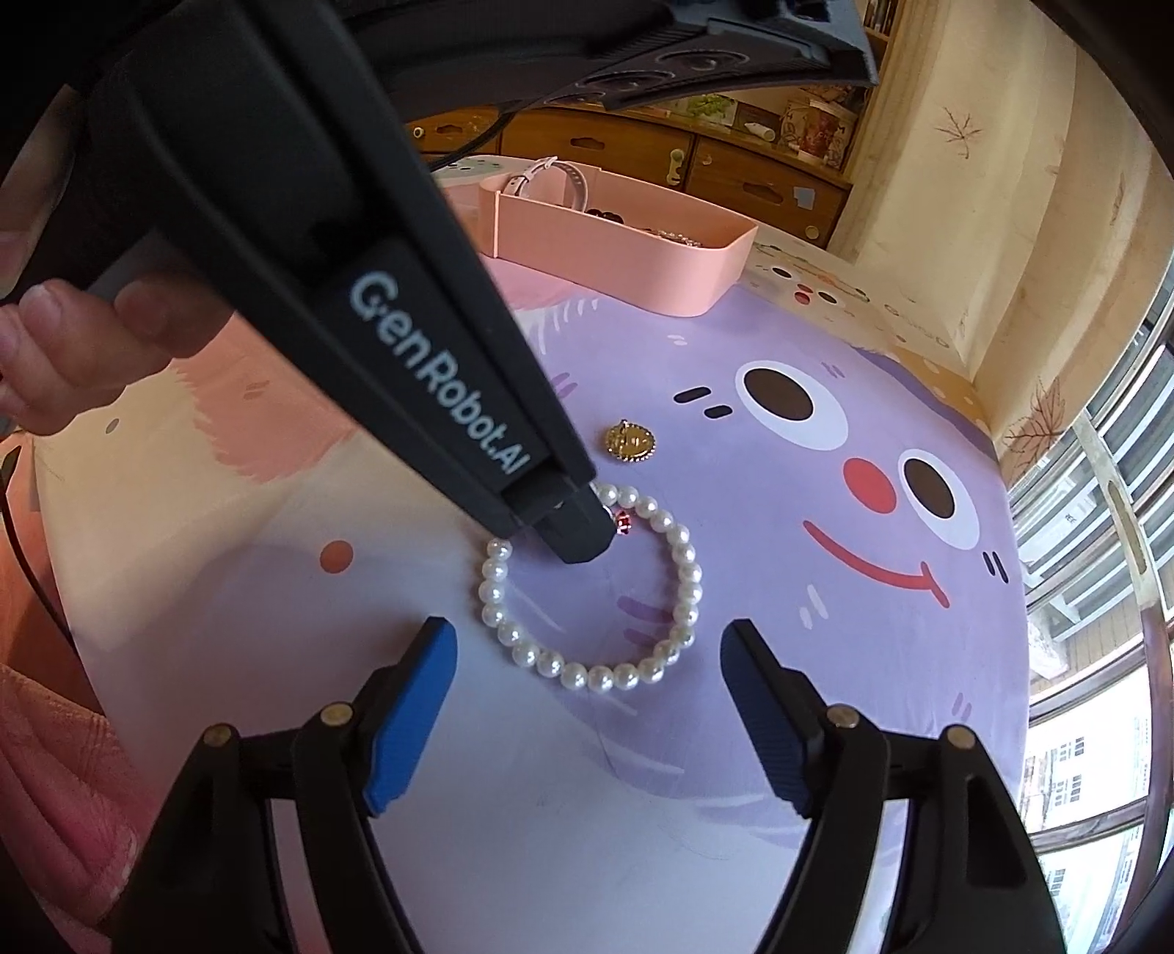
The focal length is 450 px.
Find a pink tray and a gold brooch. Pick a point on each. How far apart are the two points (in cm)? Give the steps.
Pink tray: at (662, 276), depth ≈ 22.4 cm
Gold brooch: at (629, 442), depth ≈ 17.2 cm
Offset across the image ≈ 10.6 cm
Depth offset = 22.4 - 17.2 = 5.2 cm
Total distance = √(offset across the image² + depth offset²) = √(10.6² + 5.2²) = 11.8 cm
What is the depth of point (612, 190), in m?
0.31
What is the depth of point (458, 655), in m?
0.12
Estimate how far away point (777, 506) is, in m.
0.17
